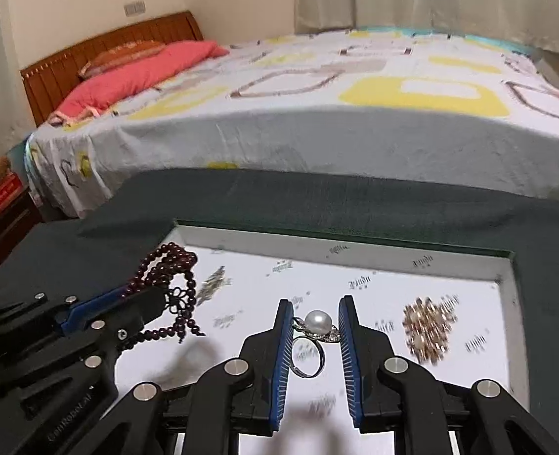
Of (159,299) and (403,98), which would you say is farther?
(403,98)

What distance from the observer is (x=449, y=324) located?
177 millimetres

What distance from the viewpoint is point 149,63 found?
3.797 ft

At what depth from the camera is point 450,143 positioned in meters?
0.330

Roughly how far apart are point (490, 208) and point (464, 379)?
0.221 metres

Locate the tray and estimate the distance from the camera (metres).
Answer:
(512,299), 0.173 metres

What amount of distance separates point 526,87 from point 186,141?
711 mm

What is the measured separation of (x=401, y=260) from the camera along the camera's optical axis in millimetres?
234

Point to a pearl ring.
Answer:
(316, 324)

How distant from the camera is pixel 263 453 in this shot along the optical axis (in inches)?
6.06

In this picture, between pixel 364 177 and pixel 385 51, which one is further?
pixel 385 51

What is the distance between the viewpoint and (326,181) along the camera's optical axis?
399mm

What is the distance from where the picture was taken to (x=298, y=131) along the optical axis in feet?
1.412

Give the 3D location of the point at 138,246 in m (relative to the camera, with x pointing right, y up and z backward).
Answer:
(-0.184, -0.024, -0.363)

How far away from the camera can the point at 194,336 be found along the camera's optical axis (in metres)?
0.236

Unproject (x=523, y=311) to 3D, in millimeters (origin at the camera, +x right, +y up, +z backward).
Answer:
(167, -59, -154)

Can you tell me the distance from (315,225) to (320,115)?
17.3 centimetres

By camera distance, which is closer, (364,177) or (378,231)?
(378,231)

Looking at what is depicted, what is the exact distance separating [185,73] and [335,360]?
51.63 inches
